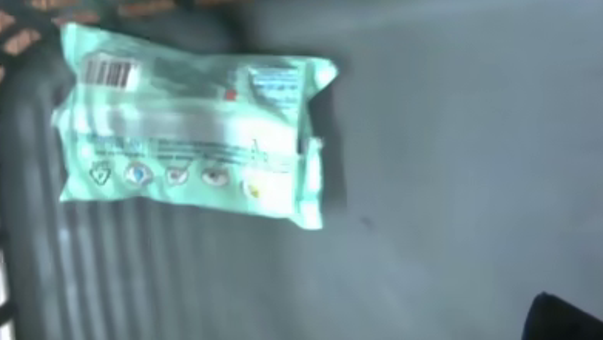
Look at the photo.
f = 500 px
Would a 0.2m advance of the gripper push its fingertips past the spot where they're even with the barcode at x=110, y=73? Yes
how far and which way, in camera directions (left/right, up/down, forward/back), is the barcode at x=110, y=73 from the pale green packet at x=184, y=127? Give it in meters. 0.035m left / 0.025m up / 0.005m forward
